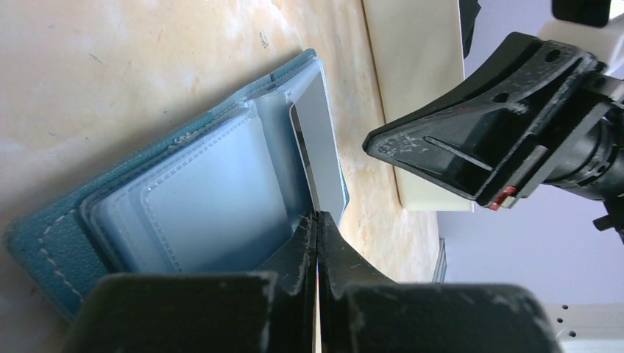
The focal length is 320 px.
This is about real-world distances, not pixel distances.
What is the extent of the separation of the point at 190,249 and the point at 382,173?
25.2 centimetres

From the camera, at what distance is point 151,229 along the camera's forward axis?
0.08 metres

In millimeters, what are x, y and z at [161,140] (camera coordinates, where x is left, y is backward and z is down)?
(46, -93, -10)

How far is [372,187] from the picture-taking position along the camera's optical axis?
11.38 inches

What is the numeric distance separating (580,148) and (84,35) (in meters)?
0.26

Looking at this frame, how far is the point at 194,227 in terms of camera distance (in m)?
0.09

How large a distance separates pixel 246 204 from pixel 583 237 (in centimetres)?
84.7

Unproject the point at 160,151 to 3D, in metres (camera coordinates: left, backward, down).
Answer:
(0.045, -0.091, -0.007)

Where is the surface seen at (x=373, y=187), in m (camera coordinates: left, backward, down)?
(-0.051, -0.289, 0.010)

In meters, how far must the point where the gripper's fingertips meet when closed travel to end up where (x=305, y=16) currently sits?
0.12

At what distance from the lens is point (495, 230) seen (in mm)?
764

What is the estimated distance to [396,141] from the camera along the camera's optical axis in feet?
0.64

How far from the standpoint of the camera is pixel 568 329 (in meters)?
0.41

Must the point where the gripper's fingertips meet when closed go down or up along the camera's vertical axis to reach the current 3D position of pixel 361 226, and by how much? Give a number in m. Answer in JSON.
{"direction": "down", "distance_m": 0.021}

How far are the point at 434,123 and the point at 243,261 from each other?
0.14 metres

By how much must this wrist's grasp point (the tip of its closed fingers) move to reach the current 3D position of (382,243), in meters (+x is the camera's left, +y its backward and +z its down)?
(-0.062, -0.155, 0.045)

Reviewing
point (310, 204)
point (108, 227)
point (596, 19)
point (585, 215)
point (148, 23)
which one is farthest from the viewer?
point (585, 215)

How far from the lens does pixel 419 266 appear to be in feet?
1.58

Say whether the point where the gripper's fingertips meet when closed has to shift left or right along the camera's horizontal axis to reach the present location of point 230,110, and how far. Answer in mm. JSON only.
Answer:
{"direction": "left", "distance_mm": 32}

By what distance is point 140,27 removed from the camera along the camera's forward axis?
9.1cm

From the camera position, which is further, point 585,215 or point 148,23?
point 585,215

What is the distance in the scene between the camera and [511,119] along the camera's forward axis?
0.19 metres

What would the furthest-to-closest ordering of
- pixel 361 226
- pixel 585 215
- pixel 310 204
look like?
pixel 585 215 → pixel 361 226 → pixel 310 204

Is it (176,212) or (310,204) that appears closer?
(176,212)

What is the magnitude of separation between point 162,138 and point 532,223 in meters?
0.84

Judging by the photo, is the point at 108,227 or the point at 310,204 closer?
the point at 108,227

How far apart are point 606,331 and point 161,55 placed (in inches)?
21.72
